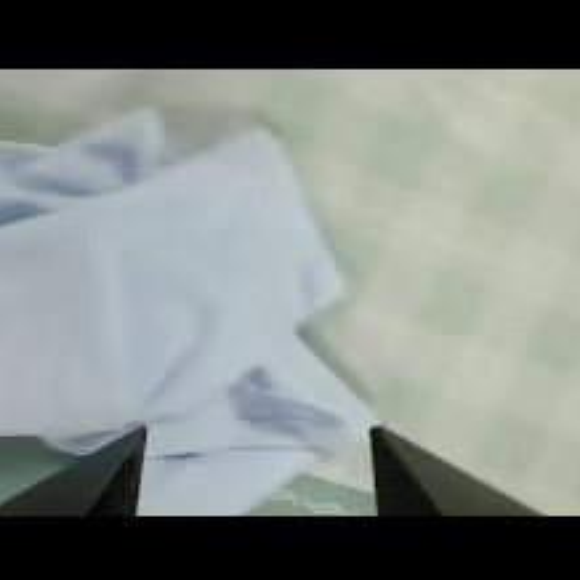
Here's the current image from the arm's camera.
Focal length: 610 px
the point at (299,464) observed depth (meters) = 0.40
the point at (514,243) camera distance (meters) = 0.42
distance the point at (538,315) to the point at (461,203) (meters) = 0.09
depth reading for the point at (115,264) (meters) = 0.38
camera depth of the point at (538,315) (meters) = 0.42
estimated depth of the point at (461,203) (meters) = 0.41
the point at (129,155) camera range (meters) = 0.38
3D distance between the point at (355,413) and the point at (115,264) (meters) = 0.18
